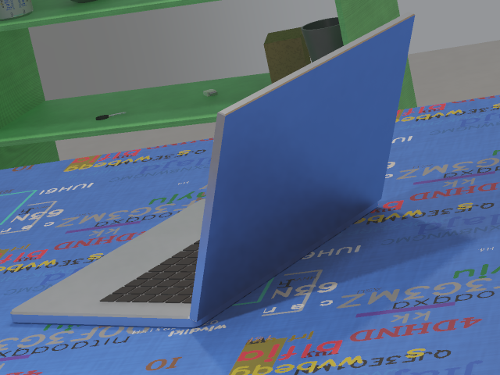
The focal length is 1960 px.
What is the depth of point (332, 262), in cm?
180.6
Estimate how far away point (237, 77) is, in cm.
348.1
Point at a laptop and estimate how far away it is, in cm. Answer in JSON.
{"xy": [257, 198], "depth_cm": 171.0}
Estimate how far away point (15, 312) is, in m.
1.819
